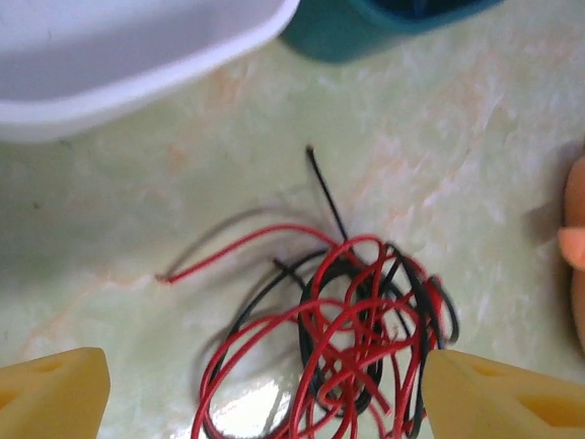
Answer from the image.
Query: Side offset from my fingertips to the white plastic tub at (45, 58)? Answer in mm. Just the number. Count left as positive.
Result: +97
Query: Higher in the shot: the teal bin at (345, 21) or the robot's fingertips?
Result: the teal bin at (345, 21)
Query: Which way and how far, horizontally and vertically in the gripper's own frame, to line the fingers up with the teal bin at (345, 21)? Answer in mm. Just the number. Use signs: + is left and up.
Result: [-36, +63]
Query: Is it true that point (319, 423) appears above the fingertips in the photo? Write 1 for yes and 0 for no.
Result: 0
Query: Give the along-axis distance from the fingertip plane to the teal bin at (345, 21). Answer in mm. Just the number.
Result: 142
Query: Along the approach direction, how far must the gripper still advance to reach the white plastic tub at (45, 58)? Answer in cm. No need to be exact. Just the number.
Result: 11
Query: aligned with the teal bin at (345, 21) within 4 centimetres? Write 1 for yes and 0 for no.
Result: 0
